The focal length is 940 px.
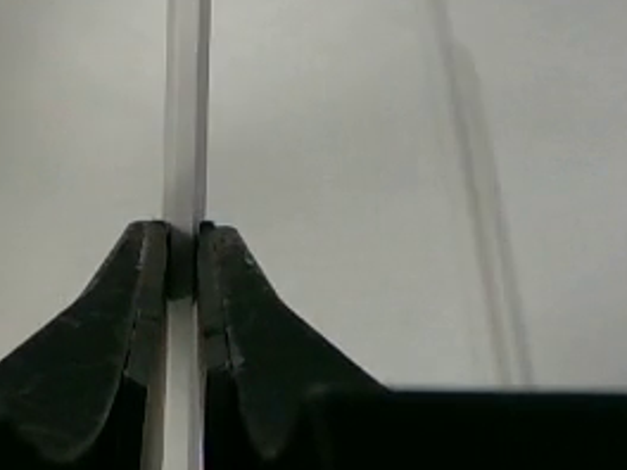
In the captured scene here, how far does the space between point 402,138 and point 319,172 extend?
31 mm

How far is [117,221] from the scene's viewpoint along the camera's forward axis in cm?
34.1

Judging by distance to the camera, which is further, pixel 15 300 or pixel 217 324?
pixel 15 300

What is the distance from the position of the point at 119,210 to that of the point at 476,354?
0.438ft

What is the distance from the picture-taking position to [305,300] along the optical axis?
335mm

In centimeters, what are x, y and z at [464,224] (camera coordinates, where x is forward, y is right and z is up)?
(32.4, 4.9, 0.4)

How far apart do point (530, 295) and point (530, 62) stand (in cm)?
7.6

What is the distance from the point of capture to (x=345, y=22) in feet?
1.049

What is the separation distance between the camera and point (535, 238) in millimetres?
321

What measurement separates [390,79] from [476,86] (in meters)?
0.028

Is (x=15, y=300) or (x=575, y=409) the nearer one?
(x=575, y=409)

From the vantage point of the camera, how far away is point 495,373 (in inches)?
12.96

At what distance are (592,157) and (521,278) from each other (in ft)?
0.150

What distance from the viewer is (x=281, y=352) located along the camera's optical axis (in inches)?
3.68

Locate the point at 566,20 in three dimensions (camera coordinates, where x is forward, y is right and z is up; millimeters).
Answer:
(310, 81, 70)

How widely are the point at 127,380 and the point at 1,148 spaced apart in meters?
0.271

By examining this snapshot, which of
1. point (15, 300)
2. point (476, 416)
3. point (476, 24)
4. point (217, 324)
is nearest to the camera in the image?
point (476, 416)

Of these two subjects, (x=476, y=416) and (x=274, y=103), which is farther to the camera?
(x=274, y=103)

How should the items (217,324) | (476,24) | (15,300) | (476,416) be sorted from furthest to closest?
(15,300) → (476,24) → (217,324) → (476,416)

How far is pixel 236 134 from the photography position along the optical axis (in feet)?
1.085

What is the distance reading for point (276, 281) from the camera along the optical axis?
336mm

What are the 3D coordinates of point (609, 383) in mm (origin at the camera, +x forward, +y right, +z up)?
(324, 94, -46)

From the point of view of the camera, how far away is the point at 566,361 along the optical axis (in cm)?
32.5
